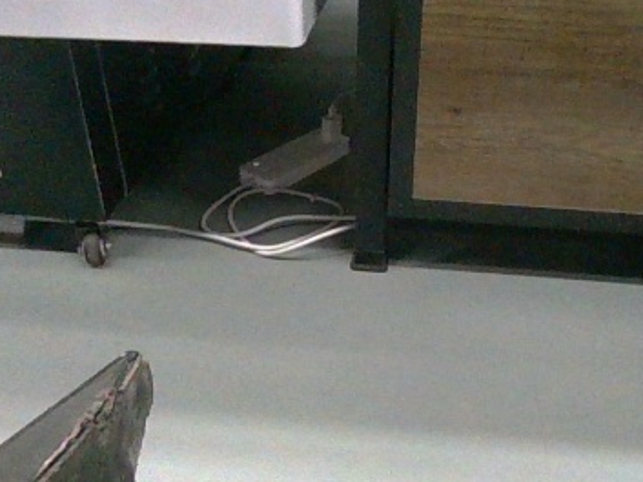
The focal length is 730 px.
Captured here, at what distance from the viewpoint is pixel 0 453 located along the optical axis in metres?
0.078

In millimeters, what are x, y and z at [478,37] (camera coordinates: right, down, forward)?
(174, -227, 793)

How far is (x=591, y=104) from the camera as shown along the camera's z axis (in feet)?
2.663

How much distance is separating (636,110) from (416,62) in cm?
25.8

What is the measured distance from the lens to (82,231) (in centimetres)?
107.8

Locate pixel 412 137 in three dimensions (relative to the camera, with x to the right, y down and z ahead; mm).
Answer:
(111, -126, 873)

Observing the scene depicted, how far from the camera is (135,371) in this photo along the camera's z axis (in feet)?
0.318

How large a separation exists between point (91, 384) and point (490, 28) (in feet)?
2.525

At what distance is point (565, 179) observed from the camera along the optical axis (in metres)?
0.868

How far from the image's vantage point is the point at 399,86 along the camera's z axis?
0.846m

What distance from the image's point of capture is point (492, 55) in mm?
800

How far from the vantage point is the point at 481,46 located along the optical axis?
0.797m

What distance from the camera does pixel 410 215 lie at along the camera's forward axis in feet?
3.119

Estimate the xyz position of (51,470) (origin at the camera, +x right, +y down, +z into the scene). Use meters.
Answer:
(-0.027, 0.023, 0.077)
